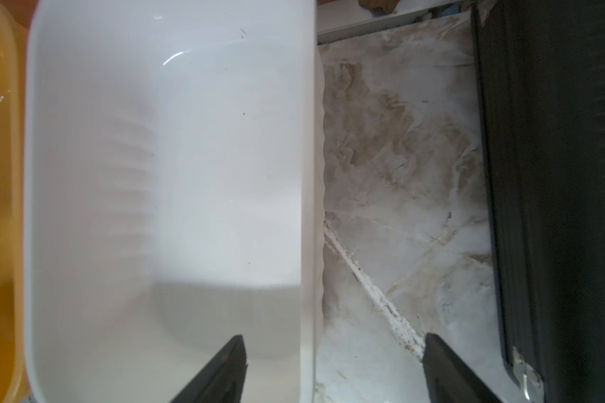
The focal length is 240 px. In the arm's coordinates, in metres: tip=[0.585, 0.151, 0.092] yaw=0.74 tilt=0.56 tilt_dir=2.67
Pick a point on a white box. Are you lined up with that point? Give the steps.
White box: at (184, 147)
Going straight down, the gripper lands at: (359, 299)
Offset right in the image ≈ -0.131 m
Offset up in the image ≈ 0.101 m
Image right, in the arm's axes = (cos(yaw), sin(yaw)) = (cos(0.74), sin(0.74)) = (0.738, 0.674)
Image up, in the arm's axes = (-sin(yaw), cos(yaw)) = (-0.674, 0.738)
Move = offset right × image right + offset up × image up = -0.131 × (0.738, 0.674) + 0.101 × (-0.674, 0.738) = (-0.165, -0.014) m
New position = tip + move = (0.585, 0.151) + (-0.165, -0.014) = (0.420, 0.137) m
Distance to move = √((-0.165)² + (-0.014)²) = 0.166 m
Lined up (within 0.02 m)? 0.166 ≥ 0.02, so no
